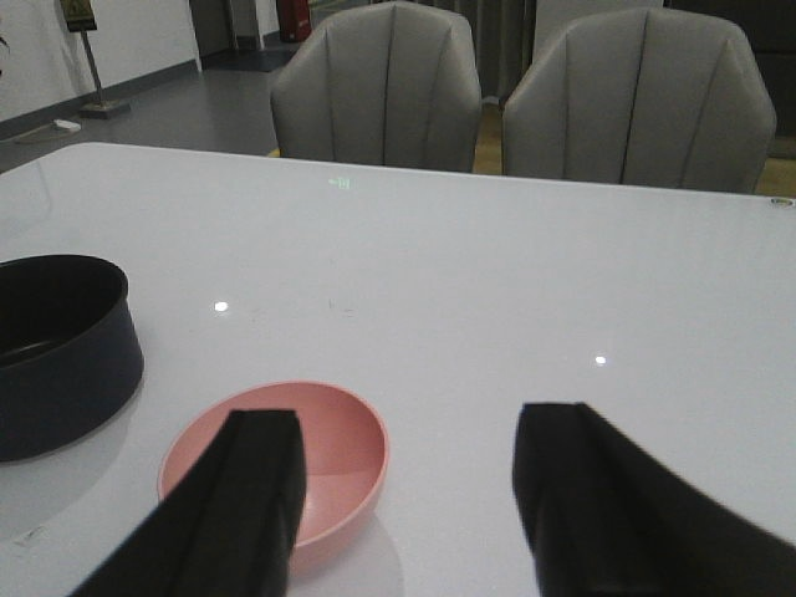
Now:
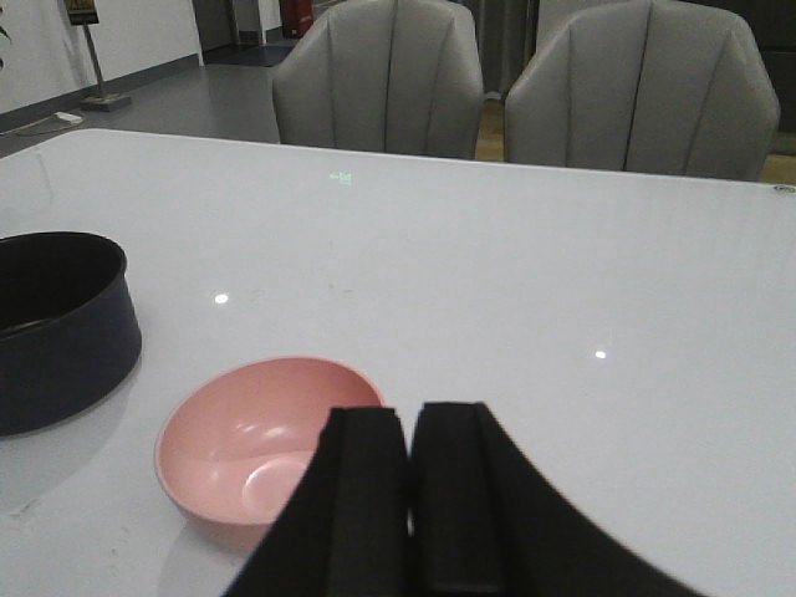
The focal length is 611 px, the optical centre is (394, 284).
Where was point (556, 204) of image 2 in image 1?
[555, 218]
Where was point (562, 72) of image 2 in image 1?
[560, 82]
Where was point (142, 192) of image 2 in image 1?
[142, 207]
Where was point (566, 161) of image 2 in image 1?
[564, 170]
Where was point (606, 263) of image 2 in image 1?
[605, 278]
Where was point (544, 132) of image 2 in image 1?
[542, 141]
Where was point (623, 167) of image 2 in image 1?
[621, 176]
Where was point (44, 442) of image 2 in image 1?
[46, 468]
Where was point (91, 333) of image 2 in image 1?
[92, 360]
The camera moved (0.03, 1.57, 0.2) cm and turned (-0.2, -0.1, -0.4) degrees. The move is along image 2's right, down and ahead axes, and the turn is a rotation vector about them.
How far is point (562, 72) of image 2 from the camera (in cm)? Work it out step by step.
Match in image 1: (560, 82)
Lens distortion: small
Corrected for the turn = (560, 82) rotated by (0.2, 0.1, 0.4) degrees = (563, 81)
Parallax in y = 81 - 72 = 9 px, too small to triangulate
Depth by eye ≈ 121.3 cm
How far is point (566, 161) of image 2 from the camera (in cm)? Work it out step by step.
Match in image 1: (564, 170)
Lens distortion: small
Corrected for the turn = (564, 170) rotated by (0.2, 0.1, 0.4) degrees = (566, 169)
Parallax in y = 169 - 161 = 8 px, too small to triangulate
Depth by eye ≈ 127.4 cm
